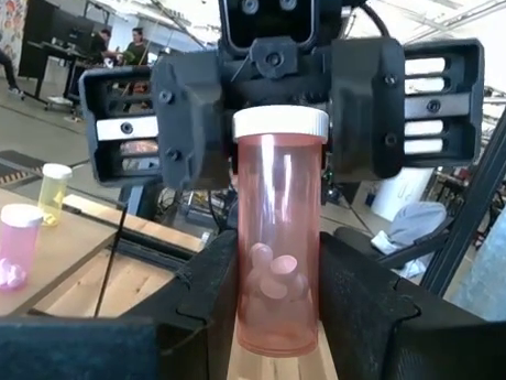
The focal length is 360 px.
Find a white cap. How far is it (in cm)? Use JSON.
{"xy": [278, 125], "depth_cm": 9.0}
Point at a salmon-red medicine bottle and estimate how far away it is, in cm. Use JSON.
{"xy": [273, 260], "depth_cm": 9.1}
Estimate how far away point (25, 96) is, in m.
5.229
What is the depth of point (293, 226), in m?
0.091
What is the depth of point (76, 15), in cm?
508.9
